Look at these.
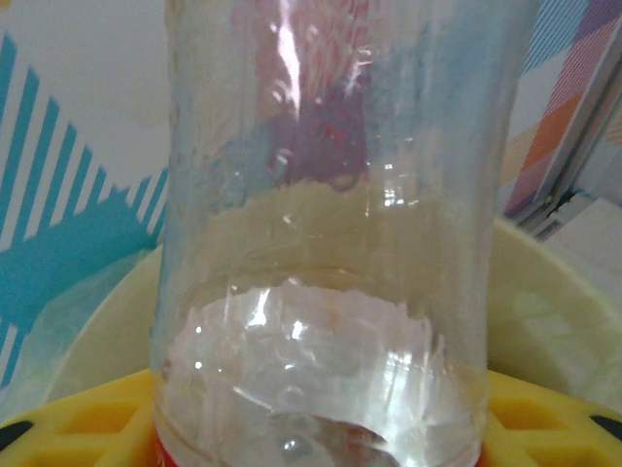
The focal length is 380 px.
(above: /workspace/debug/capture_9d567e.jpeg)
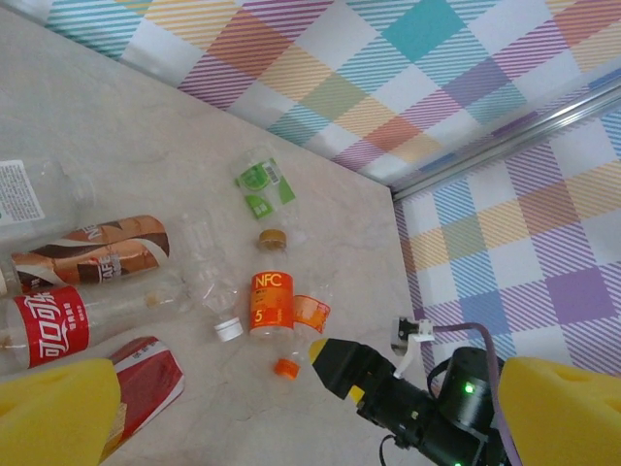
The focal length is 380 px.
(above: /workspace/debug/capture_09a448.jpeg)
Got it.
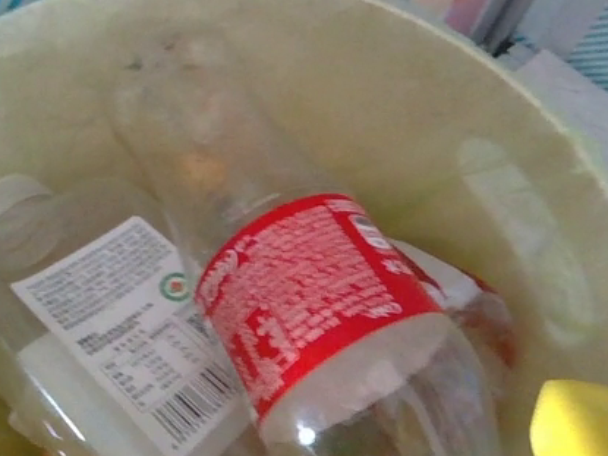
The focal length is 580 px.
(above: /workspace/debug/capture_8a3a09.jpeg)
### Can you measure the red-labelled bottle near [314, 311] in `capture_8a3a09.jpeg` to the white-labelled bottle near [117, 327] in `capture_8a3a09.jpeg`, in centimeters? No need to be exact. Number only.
8

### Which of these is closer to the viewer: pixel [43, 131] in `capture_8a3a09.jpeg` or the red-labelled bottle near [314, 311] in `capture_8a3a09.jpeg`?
red-labelled bottle near [314, 311] in `capture_8a3a09.jpeg`

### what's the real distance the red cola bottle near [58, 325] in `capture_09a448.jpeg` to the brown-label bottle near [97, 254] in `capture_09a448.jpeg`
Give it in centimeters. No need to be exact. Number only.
7

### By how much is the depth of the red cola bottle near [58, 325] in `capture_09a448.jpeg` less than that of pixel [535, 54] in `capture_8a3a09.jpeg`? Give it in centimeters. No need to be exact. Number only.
34

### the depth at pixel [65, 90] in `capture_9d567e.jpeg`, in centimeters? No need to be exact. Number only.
16

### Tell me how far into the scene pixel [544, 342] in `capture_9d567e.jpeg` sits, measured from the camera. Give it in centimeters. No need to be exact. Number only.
20

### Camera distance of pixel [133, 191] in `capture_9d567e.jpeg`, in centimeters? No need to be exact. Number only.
20

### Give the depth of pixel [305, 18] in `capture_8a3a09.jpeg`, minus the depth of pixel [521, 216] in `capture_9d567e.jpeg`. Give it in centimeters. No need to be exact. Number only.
-37

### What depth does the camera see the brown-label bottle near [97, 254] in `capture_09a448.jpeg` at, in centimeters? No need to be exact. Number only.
37

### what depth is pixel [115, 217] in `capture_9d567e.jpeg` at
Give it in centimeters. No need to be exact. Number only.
20

